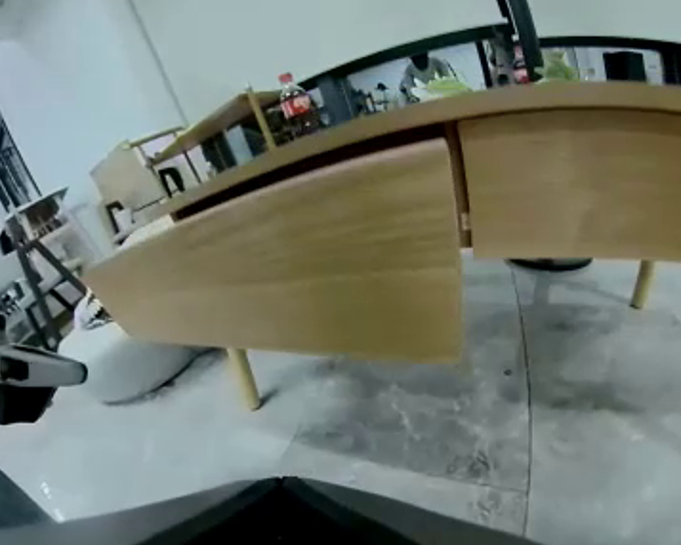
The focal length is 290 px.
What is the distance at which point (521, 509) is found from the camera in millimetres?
282

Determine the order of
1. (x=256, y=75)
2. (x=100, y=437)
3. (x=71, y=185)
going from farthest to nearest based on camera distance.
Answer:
(x=71, y=185) > (x=256, y=75) > (x=100, y=437)

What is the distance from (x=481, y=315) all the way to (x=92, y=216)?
281.1cm

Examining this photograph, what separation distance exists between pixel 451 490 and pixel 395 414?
16.3cm

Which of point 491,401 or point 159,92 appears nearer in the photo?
point 491,401

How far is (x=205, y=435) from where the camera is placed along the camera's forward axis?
1.644 ft

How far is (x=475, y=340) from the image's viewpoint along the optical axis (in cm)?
58.9

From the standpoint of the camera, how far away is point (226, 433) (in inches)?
19.61

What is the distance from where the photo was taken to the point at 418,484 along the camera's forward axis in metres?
0.349

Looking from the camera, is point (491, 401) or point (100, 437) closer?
point (491, 401)

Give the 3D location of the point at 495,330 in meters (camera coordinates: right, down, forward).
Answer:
(0.338, 0.114, 0.600)

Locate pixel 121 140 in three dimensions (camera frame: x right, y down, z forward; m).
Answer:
(-1.384, -0.957, 1.548)

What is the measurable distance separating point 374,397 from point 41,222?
2831 mm

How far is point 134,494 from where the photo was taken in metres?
0.373

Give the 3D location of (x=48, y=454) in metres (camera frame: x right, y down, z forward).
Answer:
(-0.861, 0.512, 0.474)

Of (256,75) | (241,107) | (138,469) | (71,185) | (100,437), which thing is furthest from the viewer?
(71,185)

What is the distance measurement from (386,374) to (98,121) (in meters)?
2.348

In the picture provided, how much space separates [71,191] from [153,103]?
5.031 feet

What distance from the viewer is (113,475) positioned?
0.416 metres

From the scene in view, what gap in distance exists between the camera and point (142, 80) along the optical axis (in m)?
1.321

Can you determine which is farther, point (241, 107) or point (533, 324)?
point (241, 107)

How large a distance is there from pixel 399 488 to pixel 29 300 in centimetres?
151.6

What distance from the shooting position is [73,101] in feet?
4.809
